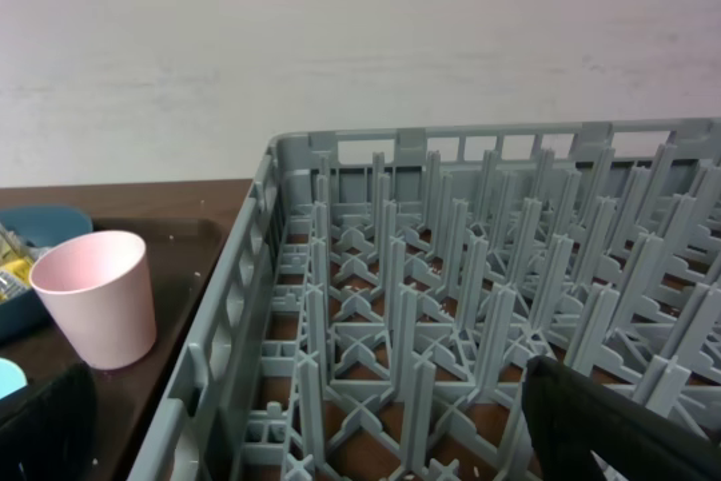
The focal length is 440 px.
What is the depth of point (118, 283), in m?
0.282
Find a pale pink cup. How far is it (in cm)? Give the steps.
Location: (92, 273)
Opposite edges: (83, 235), (103, 369)
Apparent size = √((103 - 83)² + (369 - 235)²) = 135 px
Actual size ≈ 10.1 cm
Distance from the camera = focal length · actual size / apparent size = 440 · 10.1 / 135 = 32.9 cm
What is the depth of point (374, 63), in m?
0.545
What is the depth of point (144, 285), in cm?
30.9
